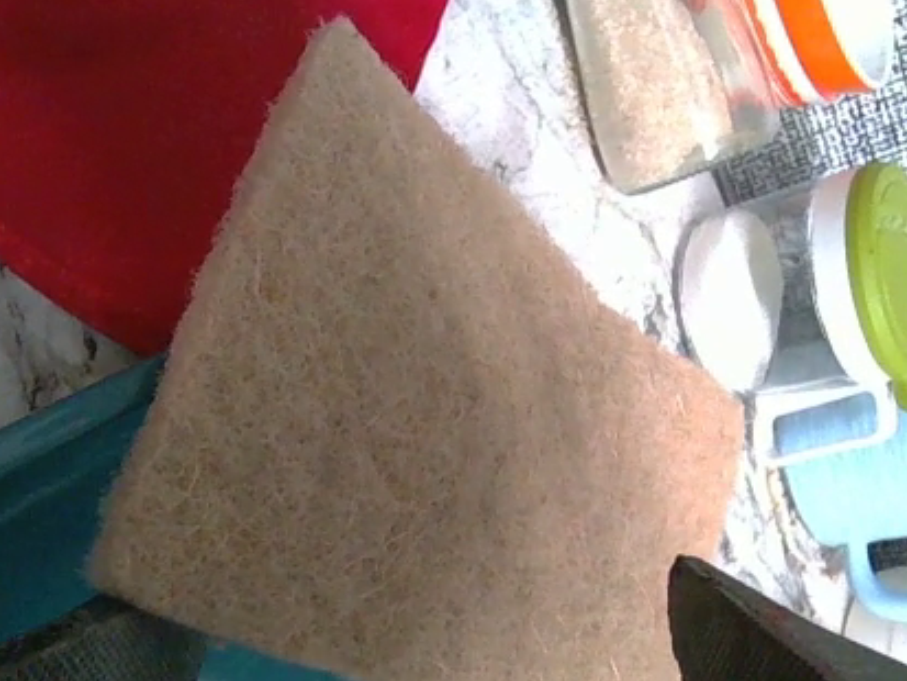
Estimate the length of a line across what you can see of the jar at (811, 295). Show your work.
Actual size ≈ 10.7 cm
Endpoints: (782, 193), (854, 446)
Size in pixels = √((854 − 782)² + (446 − 193)²) = 263 px
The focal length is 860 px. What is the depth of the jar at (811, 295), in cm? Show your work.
Distance = focal length × actual size ÷ size in pixels = 860 × 10.7 ÷ 263 = 35.0 cm
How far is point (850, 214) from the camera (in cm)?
31.2
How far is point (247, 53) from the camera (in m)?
0.199
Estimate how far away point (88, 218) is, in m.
0.177
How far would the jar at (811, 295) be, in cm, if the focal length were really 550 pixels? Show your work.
Distance = focal length × actual size ÷ size in pixels = 550 × 10.7 ÷ 263 = 22.4 cm
